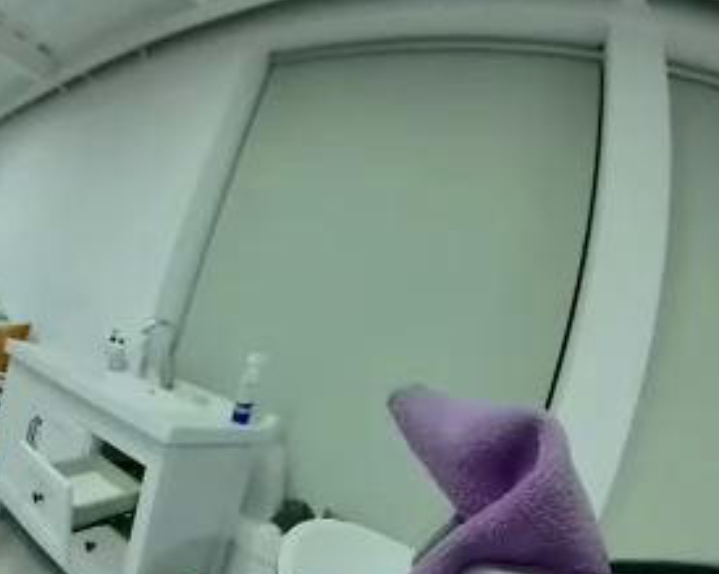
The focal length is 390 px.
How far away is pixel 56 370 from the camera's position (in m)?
0.98

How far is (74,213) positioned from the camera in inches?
80.99

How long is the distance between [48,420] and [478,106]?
1.97m

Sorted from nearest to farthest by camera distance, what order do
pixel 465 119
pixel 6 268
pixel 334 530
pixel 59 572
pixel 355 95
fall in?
pixel 334 530, pixel 59 572, pixel 465 119, pixel 355 95, pixel 6 268

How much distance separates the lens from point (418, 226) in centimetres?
151.7

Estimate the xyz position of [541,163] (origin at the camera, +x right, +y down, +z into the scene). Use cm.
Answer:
(66.0, -46.3, 145.6)

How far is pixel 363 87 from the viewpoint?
1.83 metres

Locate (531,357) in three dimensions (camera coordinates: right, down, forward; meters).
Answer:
(0.557, 0.208, 1.250)

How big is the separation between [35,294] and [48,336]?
381 mm

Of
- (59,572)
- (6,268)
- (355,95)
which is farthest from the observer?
(6,268)

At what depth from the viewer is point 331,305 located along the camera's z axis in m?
1.51

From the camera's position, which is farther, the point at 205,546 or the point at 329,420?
the point at 329,420

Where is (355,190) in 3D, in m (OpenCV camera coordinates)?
(-0.011, -0.394, 1.654)

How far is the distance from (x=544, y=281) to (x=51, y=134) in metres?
3.40

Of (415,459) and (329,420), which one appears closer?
(415,459)

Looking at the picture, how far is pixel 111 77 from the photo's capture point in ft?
8.02

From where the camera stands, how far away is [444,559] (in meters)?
0.11

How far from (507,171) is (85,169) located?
2.33 metres

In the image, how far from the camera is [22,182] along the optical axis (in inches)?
99.32

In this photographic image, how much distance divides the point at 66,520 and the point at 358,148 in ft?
5.48

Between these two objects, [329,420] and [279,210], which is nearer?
[329,420]

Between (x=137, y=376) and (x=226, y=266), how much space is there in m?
0.63

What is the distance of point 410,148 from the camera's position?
1639 mm
